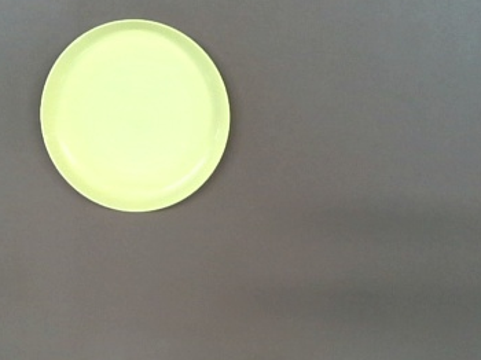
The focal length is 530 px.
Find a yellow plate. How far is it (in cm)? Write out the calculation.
Position in the image: (133, 105)
Edge pixels: (135, 19), (135, 210)
Apparent size = 210 - 19 = 191 px
Actual size ≈ 18.5 cm
Distance from the camera = focal length * actual size / apparent size = 530 * 18.5 / 191 = 51.3 cm
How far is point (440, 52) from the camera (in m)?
0.505
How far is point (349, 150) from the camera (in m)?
0.536
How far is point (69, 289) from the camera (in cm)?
59.5
